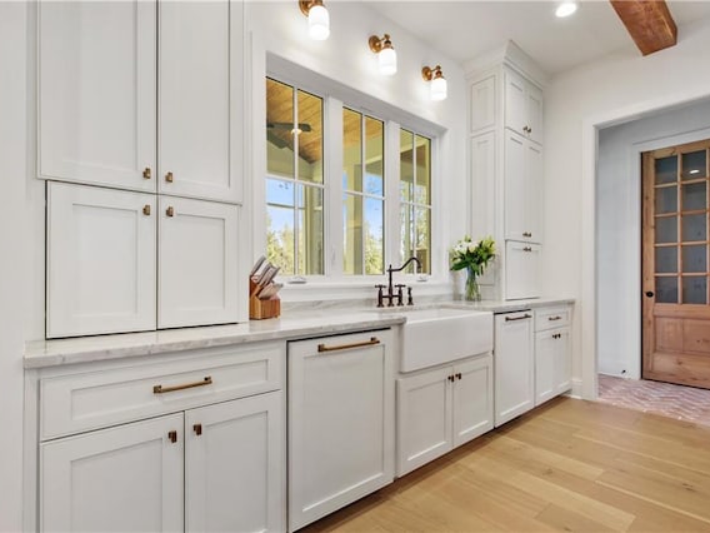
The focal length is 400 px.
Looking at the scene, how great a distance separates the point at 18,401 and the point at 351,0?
105 inches

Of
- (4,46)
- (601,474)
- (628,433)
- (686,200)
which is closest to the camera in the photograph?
(4,46)

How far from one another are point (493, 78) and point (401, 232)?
4.80 feet

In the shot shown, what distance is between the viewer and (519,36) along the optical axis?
3.09m

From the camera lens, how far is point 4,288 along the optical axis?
3.38 ft

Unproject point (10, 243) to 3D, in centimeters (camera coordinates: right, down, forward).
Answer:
(-91, -6, 104)

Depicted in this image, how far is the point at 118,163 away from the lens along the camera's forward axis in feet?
4.52

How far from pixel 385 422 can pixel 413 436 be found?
0.24 metres

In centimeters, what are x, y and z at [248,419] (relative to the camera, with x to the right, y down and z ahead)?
(-38, 54, 141)

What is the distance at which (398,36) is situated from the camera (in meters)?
2.88

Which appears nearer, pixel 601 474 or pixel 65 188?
pixel 65 188

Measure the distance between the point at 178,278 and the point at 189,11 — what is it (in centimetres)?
104

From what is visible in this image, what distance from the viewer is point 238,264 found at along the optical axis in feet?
5.55

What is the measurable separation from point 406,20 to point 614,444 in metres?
3.07

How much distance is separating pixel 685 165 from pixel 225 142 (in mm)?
4409

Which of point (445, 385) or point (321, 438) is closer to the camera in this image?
point (321, 438)

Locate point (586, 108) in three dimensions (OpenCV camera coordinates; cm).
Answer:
(198, -135, 352)

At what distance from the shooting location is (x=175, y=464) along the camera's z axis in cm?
124

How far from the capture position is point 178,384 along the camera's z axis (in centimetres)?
125

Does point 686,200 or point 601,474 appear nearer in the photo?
point 601,474

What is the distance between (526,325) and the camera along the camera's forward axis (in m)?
2.95

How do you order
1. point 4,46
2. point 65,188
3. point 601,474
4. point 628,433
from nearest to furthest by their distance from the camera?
point 4,46 < point 65,188 < point 601,474 < point 628,433

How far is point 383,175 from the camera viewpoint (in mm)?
2965
